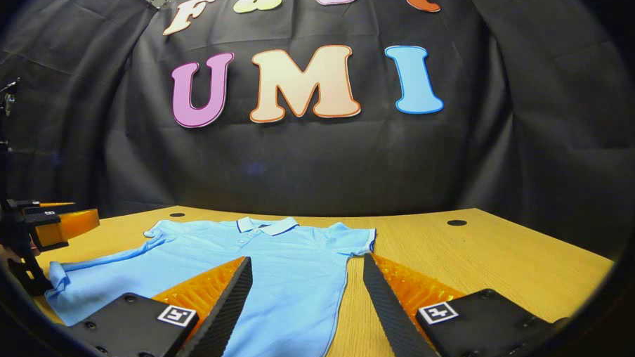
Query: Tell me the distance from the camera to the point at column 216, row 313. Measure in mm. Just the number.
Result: 69
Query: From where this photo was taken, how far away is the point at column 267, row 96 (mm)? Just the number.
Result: 536
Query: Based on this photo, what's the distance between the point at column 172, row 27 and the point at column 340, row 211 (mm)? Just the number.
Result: 960
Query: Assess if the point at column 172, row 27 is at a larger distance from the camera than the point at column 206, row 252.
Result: yep
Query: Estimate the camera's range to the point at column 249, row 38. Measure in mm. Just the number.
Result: 520
